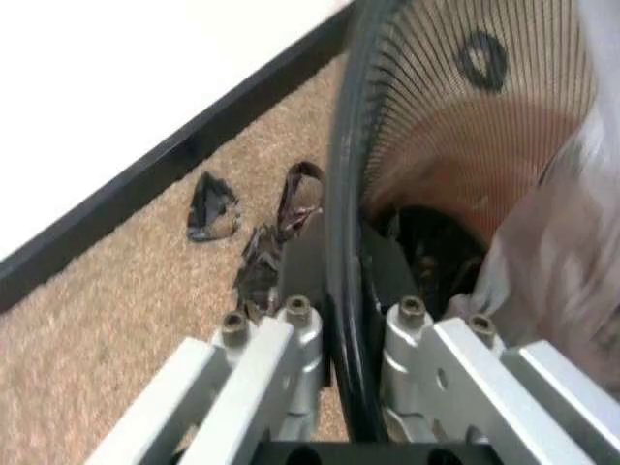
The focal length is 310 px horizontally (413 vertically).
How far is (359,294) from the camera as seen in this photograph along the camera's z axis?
9.7cm

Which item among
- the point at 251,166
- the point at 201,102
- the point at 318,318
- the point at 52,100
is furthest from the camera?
the point at 251,166

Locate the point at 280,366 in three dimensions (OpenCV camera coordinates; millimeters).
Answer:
(-6, 23, 72)

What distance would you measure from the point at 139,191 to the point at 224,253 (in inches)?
3.74

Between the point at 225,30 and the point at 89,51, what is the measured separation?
0.113m

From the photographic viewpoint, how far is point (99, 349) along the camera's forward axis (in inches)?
12.50

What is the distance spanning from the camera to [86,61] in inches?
8.12

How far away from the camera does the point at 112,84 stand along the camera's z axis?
0.742 feet

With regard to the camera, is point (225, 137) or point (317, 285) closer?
point (317, 285)

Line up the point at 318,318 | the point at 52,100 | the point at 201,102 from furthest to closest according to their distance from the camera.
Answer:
the point at 201,102 > the point at 52,100 > the point at 318,318

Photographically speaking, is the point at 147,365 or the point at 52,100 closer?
the point at 52,100

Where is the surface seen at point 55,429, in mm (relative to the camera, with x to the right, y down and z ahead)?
(-245, 143, 302)

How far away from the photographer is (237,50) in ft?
0.923

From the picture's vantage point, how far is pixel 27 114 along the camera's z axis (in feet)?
0.666

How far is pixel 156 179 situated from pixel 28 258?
0.119m

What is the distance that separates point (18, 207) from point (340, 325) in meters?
0.280

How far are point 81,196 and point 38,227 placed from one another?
1.53 inches

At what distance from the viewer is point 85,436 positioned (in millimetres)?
301

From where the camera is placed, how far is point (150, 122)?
26.7 centimetres

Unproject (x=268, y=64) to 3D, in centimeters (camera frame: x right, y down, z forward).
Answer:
(-3.8, -12.5, 30.8)

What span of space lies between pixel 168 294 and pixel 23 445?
0.166 metres

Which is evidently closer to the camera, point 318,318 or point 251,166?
point 318,318

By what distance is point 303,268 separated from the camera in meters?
0.106
